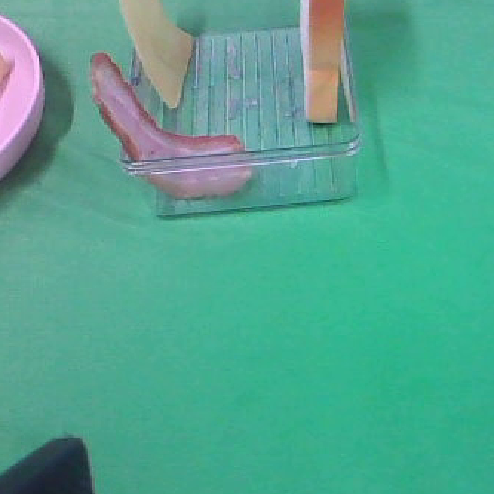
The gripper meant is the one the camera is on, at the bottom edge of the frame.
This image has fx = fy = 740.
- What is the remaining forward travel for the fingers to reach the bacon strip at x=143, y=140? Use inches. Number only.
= 12.6
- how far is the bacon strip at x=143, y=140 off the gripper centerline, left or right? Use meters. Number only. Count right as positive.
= -0.111
